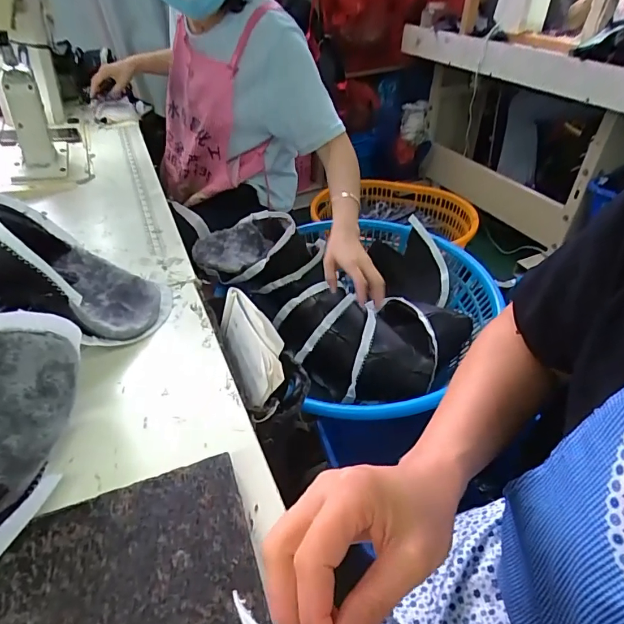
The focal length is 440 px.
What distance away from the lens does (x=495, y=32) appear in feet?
5.12

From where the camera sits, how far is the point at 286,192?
1035 mm

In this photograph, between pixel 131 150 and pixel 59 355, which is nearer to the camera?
pixel 59 355

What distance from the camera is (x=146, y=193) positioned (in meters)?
0.81

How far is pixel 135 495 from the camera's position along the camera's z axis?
34.8 centimetres

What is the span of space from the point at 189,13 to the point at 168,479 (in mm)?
742

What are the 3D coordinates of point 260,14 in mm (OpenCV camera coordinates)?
(-85, -493, 721)

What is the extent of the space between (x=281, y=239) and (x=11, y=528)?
1.936ft

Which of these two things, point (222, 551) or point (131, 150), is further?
point (131, 150)

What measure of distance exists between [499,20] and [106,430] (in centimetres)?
193.8

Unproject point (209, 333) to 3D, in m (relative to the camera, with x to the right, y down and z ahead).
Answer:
(-0.120, 0.025, 0.513)

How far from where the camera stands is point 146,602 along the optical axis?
0.29 meters

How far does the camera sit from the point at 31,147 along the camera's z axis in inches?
33.04

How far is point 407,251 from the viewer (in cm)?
97.0

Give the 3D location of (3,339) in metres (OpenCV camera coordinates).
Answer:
(-0.232, 0.021, 0.328)

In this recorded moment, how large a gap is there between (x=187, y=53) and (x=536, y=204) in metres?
1.74

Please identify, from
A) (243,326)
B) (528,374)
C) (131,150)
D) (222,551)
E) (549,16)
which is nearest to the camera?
(222,551)

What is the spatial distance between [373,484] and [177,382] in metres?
0.29

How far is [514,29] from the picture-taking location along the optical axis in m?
1.62

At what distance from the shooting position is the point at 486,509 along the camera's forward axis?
439 millimetres

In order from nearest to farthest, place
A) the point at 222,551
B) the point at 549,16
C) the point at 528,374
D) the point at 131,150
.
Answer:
the point at 222,551 < the point at 528,374 < the point at 131,150 < the point at 549,16

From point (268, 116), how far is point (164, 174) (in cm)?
29.7

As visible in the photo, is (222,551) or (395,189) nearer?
(222,551)
